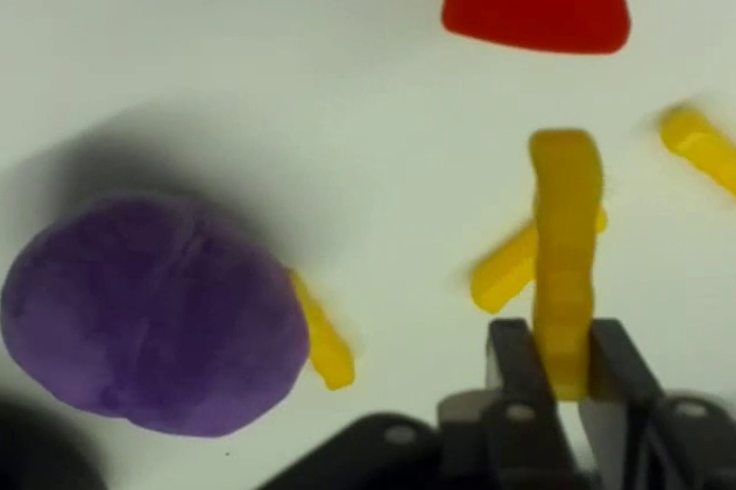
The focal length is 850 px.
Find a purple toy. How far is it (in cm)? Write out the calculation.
Position in the image: (151, 320)
Edge pixels: (10, 268), (306, 353)
Apparent span = √((306 - 10)² + (353 - 268)²) = 308 px
Actual span ≈ 8.5 cm
Distance from the camera = focal length · actual span / apparent span = 850 · 8.5 / 308 = 23.5 cm
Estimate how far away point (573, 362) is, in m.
0.161
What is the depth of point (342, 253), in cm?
29.2
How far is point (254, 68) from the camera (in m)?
0.244
